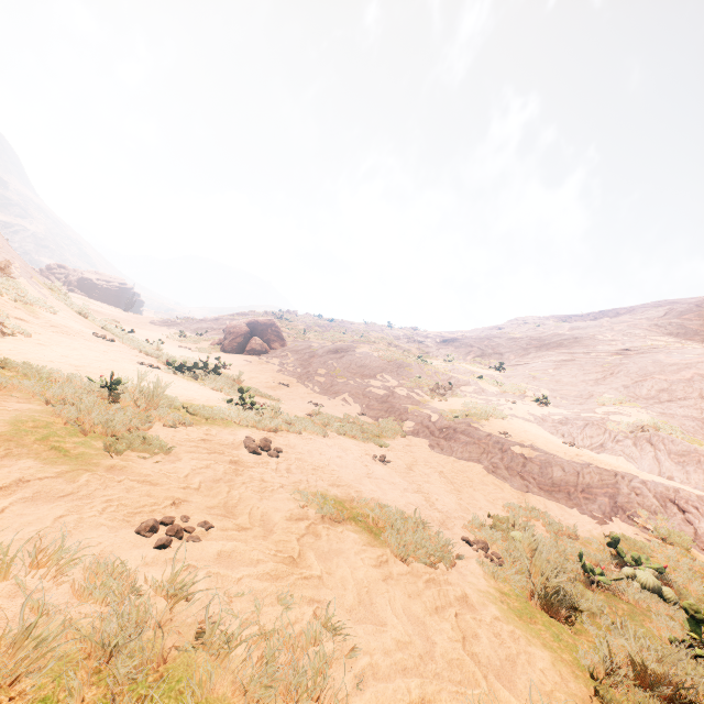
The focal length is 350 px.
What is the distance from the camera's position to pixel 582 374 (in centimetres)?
1736

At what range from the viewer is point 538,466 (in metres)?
9.24

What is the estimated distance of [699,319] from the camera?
2625 cm

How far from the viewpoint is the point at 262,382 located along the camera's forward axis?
1472 centimetres

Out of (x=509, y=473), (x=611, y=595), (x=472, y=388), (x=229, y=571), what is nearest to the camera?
(x=229, y=571)

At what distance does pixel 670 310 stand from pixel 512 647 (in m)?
36.7

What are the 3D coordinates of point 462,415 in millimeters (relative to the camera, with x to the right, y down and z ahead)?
(3815, 2183, 12148)

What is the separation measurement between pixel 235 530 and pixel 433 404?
1181 cm

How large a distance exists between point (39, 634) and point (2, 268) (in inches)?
430

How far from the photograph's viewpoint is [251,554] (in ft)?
8.15

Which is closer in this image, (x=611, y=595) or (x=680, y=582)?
(x=611, y=595)

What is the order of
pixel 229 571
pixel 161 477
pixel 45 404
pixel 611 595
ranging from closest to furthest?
pixel 229 571, pixel 161 477, pixel 45 404, pixel 611 595

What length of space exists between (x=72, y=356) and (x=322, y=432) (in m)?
5.44

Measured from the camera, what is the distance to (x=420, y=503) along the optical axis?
5.55m

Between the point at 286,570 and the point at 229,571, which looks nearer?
the point at 229,571

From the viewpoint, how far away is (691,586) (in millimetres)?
5277

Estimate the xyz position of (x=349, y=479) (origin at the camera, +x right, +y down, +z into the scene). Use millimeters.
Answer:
(-42, 1951, 5406)

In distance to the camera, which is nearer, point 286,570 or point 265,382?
point 286,570

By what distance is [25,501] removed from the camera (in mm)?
2213

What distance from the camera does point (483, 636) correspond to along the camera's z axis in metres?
2.51

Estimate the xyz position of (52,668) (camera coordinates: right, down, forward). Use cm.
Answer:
(-111, 117, 130)

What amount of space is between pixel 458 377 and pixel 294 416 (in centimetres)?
1065

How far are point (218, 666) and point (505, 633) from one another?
7.19ft
